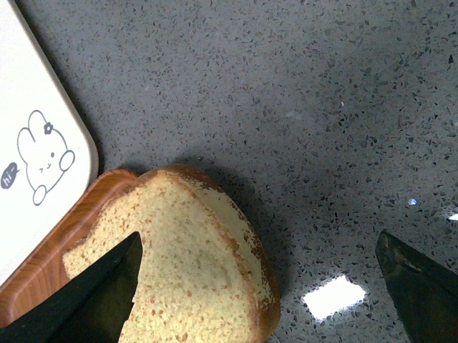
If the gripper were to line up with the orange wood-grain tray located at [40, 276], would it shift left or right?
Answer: Left
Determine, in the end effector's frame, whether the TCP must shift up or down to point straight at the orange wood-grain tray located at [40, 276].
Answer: Down
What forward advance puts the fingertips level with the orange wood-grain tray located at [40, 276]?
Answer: Approximately 9.1 cm
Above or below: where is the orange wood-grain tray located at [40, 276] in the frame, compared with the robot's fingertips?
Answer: Below
